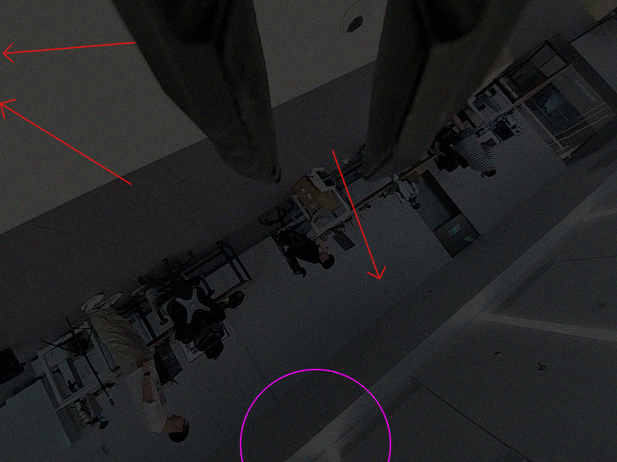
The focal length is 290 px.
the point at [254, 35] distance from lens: 2.6 inches
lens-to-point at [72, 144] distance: 12.7 inches
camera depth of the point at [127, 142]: 14.4 inches
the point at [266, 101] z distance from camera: 3.0 inches
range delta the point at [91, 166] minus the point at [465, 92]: 11.8 inches
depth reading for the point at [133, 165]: 15.8 inches
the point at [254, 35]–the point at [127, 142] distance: 14.6 inches
